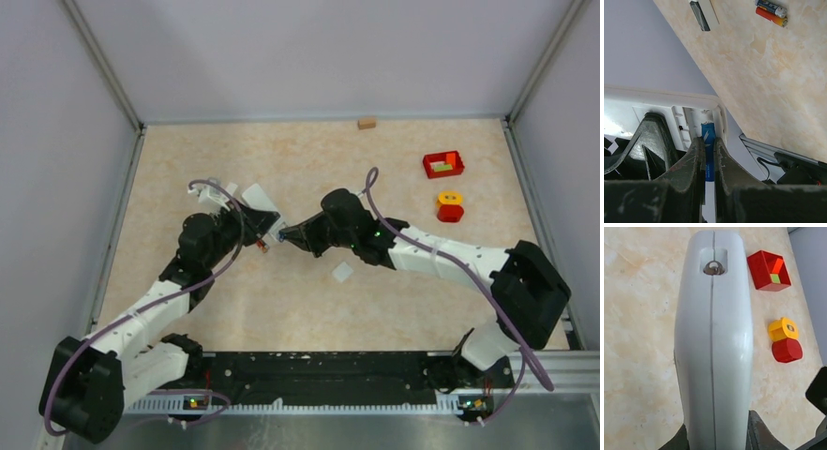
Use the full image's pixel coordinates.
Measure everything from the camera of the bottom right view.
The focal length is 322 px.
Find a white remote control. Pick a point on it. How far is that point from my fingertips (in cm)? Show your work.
Where the fingertips would meet: at (725, 418), depth ≈ 14.9 cm
White remote control: at (713, 339), depth ≈ 6.8 cm
Ahead = object depth - fingertip depth = 6.8 - 14.9 = -8.1 cm
Right of the fingertips ≈ -0.2 cm
Down from the fingertips ≈ -2.7 cm
Distance = √(ahead² + right² + down²) = √((-8.1)² + (-0.2)² + (-2.7)²) = 8.5 cm
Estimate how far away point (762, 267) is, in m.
0.592
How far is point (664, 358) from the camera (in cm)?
37.6
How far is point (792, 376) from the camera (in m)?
0.638
